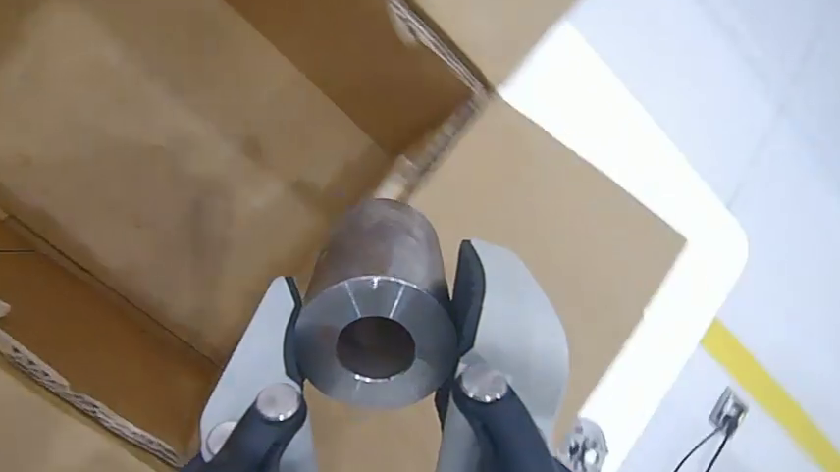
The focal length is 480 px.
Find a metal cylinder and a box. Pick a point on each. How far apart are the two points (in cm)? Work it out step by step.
Metal cylinder: at (375, 334), depth ~ 11.3 cm
Box: at (114, 17), depth ~ 32.3 cm
Difference in the image plane ~ 26.7 cm
Depth difference = 32.3 - 11.3 = 21.0 cm
Distance = sqrt(difference in the image plane**2 + depth difference**2) = sqrt(26.7**2 + 21.0**2) = 34.0 cm
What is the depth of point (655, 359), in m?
0.486
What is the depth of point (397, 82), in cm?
28.6
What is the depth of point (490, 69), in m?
0.237
